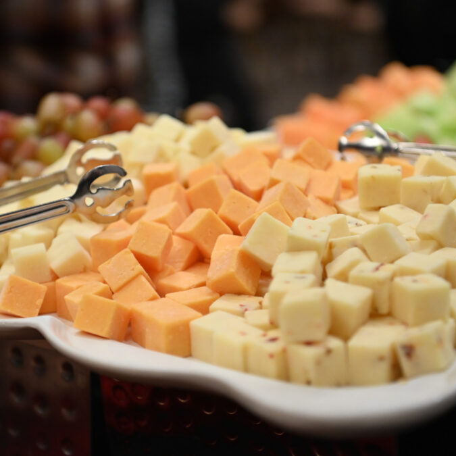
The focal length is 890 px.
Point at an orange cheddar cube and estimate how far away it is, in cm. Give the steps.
Pixel: (162, 326)
Endpoints: (130, 315), (189, 334)
Span in pixels = √((189 − 130)² + (334 − 315)²) = 62 px
Real span ≈ 2.3 cm
Distance from the camera = focal length × real span ÷ span in pixels = 890 × 2.3 ÷ 62 = 33.0 cm
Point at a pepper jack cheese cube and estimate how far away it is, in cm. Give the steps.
Pixel: (425, 348)
Endpoints: (400, 364), (454, 330)
Span in pixels = √((454 − 400)² + (364 − 330)²) = 64 px
Real span ≈ 2.0 cm
Distance from the camera = focal length × real span ÷ span in pixels = 890 × 2.0 ÷ 64 = 27.8 cm
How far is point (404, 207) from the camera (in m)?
0.38
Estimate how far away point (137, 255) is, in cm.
37.6
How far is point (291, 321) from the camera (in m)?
0.30
